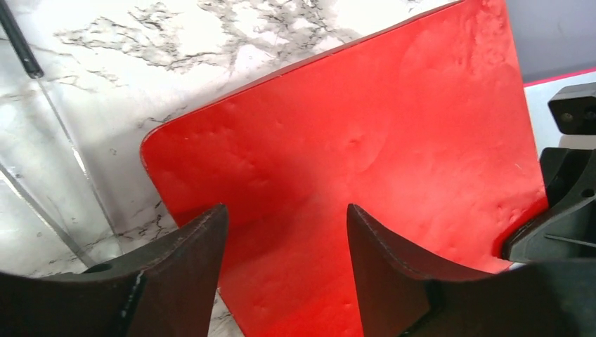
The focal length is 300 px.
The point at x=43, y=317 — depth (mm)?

45 millimeters

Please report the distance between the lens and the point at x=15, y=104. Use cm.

15.2 centimeters

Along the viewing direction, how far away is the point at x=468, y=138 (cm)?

20.9 centimeters

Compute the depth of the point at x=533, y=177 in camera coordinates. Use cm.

23.5 centimeters

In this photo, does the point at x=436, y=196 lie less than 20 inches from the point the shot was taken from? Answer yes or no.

Yes

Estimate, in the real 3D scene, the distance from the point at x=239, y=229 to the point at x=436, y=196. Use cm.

13.4 centimeters

